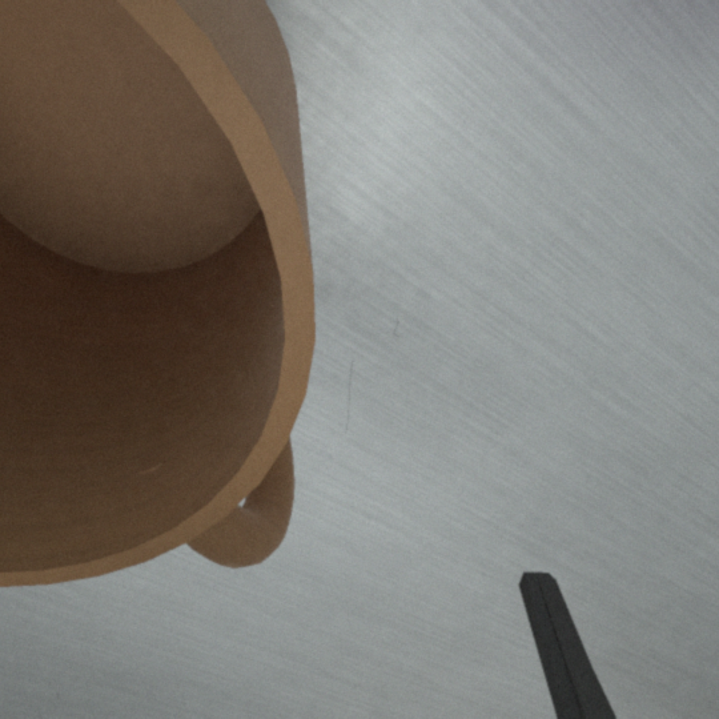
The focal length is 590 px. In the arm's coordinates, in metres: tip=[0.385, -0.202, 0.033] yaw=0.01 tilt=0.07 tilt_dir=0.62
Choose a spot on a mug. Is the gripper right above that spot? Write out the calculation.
Mug: at (63, 286)
Spot straight below the gripper: (265, 370)
Offset right in the picture ≈ -0.045 m
Offset up in the picture ≈ 0.035 m
Picture right, in the arm's axes = (cos(yaw), sin(yaw)) = (cos(0.01), sin(0.01)) = (1.000, 0.010)
Picture up, in the arm's axes = (-sin(yaw), cos(yaw)) = (-0.010, 1.000)
Move = offset right * picture right + offset up * picture up = -0.045 * (1.000, 0.010) + 0.035 * (-0.010, 1.000) = (-0.045, 0.035) m
Goal = tip + move = (0.385, -0.202) + (-0.045, 0.035) = (0.340, -0.167) m
Length of the move = sqrt((-0.045)^2 + 0.035^2) = 0.057 m
Lined up (within 0.02 m)? 0.057 >= 0.02, so no
